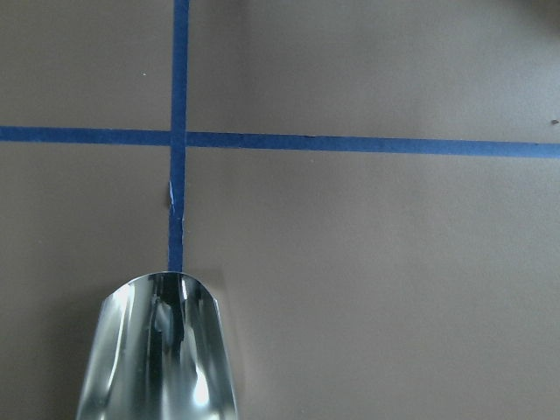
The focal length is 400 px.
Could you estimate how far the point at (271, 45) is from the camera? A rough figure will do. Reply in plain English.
The point at (271, 45) has a depth from the camera of 27 cm.
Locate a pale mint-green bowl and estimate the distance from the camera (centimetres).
I don't see a pale mint-green bowl.
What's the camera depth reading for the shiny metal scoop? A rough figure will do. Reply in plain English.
The distance between the lens and the shiny metal scoop is 25 cm.
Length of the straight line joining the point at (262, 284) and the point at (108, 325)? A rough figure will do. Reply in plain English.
The estimated distance from the point at (108, 325) to the point at (262, 284) is 10 cm.
